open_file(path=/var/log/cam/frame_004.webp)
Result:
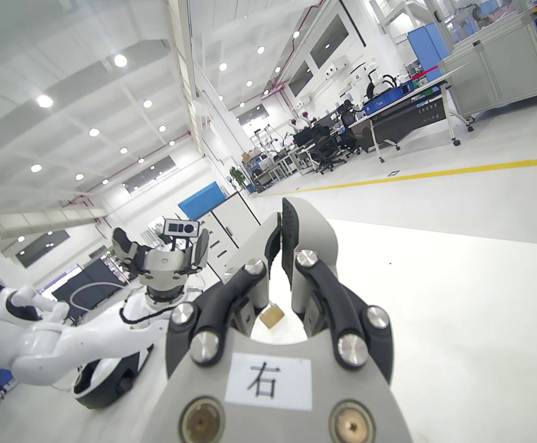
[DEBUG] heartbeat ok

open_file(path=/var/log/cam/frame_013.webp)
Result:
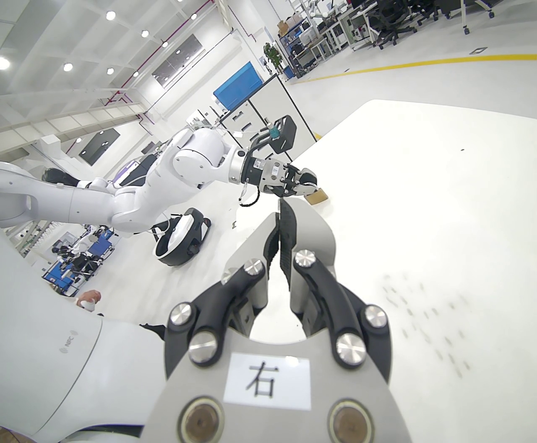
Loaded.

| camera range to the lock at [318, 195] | 0.44 m. |
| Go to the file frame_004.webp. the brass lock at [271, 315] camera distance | 0.43 m. |
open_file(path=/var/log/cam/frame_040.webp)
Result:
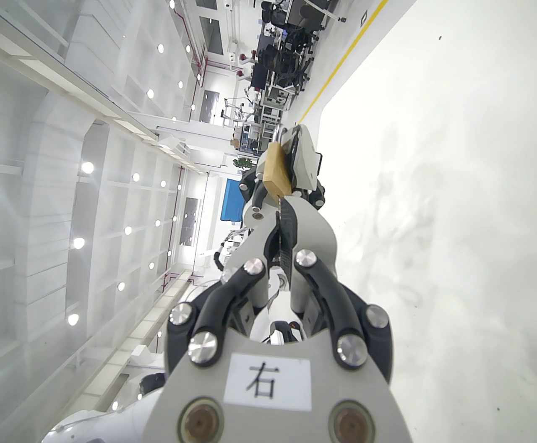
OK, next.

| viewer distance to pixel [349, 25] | 2.34 m. |
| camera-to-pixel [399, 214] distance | 0.27 m. |
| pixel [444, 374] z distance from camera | 0.18 m. |
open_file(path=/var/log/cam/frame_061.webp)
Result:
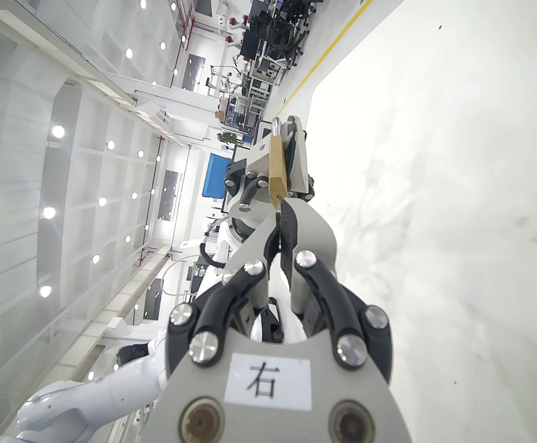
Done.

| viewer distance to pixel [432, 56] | 0.23 m. |
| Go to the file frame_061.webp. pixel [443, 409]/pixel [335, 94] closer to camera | Pixel [443, 409]. |
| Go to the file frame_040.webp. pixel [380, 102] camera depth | 0.34 m. |
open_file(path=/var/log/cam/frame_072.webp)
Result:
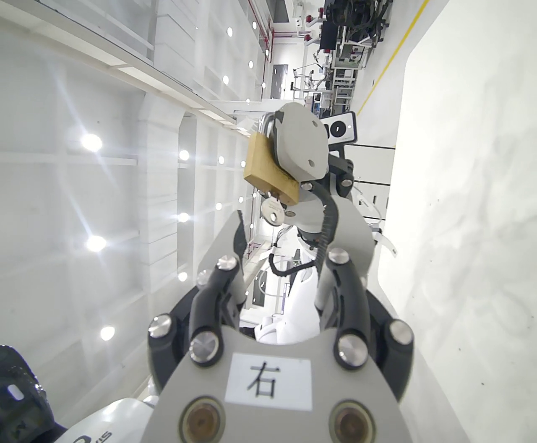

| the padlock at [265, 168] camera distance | 0.15 m. |
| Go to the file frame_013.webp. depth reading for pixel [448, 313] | 0.20 m. |
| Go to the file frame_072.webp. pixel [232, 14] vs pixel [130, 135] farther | Pixel [232, 14]. |
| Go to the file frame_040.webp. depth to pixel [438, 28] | 0.23 m. |
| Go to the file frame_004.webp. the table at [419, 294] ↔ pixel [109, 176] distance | 8.07 m. |
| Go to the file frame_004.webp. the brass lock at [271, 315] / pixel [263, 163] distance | 6.31 m. |
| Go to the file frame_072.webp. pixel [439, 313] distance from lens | 0.30 m. |
